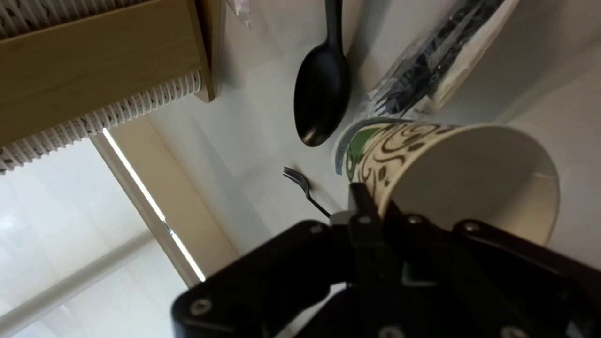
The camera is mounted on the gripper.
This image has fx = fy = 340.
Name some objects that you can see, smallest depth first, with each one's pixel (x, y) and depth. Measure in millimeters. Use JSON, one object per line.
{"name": "black plastic spoon", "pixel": [322, 86], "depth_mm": 311}
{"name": "black plastic fork", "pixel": [295, 176], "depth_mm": 474}

